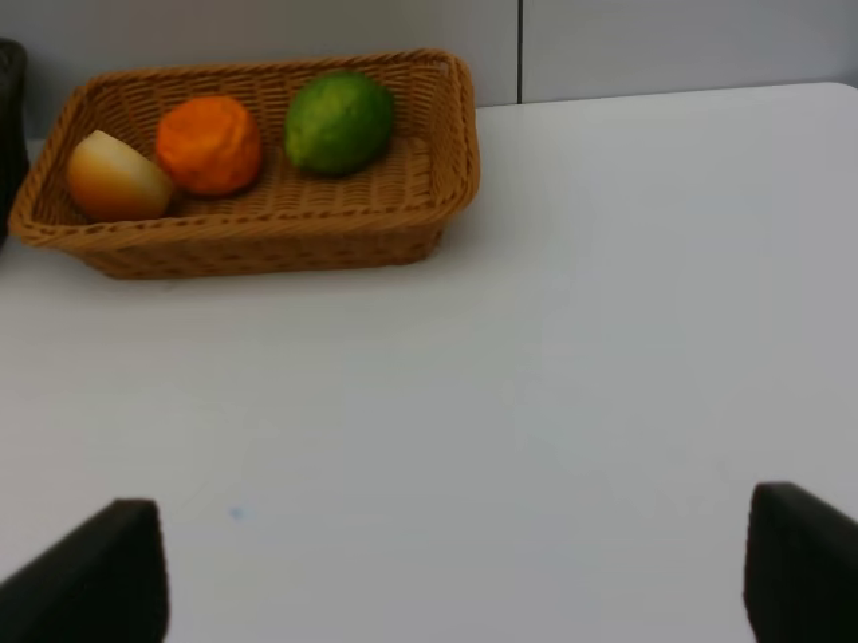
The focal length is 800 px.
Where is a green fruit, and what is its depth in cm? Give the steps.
Position in the image: (341, 114)
Edges: (286, 123), (393, 123)
Size in the image = 393 − 286 = 107 px
Real size ≈ 8.0 cm
Depth = focal length × real size / size in the image = 800 × 8.0 / 107 = 59.8 cm
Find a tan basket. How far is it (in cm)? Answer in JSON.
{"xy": [382, 215], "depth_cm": 49.0}
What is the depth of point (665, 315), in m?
0.503
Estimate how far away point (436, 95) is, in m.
0.637
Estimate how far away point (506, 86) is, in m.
0.695
